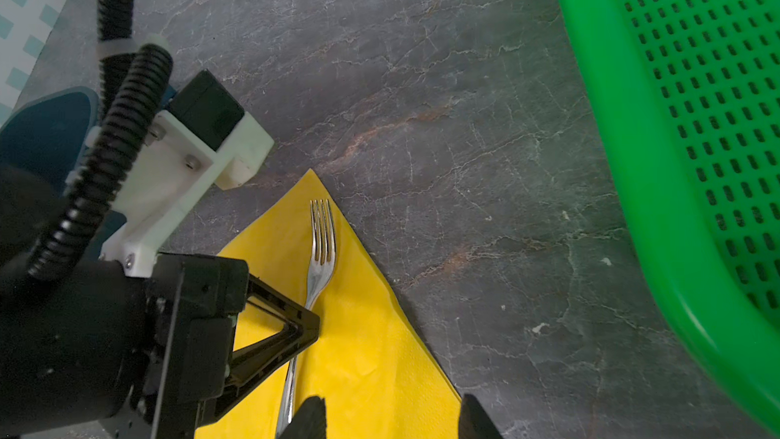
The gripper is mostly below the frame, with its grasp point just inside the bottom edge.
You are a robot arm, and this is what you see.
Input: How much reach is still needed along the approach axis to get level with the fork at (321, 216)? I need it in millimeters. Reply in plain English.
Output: The axial distance from the jaws to the fork at (321, 216) is 158 mm.
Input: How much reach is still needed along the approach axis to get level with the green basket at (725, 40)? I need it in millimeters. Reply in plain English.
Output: The axial distance from the jaws to the green basket at (725, 40) is 134 mm.
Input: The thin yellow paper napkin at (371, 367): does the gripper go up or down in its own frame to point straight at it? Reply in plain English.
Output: For pointing at the thin yellow paper napkin at (371, 367), the required vertical shift in the tool frame is down.
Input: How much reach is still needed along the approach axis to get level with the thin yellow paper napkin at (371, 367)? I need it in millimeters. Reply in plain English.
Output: The axial distance from the jaws to the thin yellow paper napkin at (371, 367) is 82 mm.
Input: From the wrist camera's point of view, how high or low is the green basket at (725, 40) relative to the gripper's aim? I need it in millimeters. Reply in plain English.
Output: To line the gripper up with the green basket at (725, 40) in its own frame, it must move 92 mm up.
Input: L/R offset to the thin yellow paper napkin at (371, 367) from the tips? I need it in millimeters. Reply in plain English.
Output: I need to move sideways to line up with the thin yellow paper napkin at (371, 367), and the move is 10 mm to the left.
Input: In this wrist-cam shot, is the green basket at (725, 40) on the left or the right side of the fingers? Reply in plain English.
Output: Relative to the end effector, the green basket at (725, 40) falls on the right.
